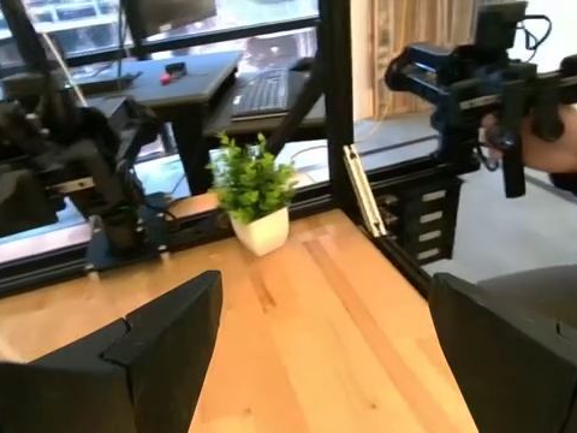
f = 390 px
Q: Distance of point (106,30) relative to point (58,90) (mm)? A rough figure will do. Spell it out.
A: Two thousand eight hundred twelve millimetres
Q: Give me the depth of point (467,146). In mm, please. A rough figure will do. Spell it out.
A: Seven hundred thirty millimetres
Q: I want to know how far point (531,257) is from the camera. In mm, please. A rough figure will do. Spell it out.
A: One thousand eight hundred seventeen millimetres
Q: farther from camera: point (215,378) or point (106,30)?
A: Point (106,30)
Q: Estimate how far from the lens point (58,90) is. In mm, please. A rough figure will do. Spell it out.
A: Four hundred nineteen millimetres
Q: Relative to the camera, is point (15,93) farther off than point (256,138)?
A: No
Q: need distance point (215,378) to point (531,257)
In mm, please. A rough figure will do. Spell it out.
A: One thousand eight hundred sixty-one millimetres
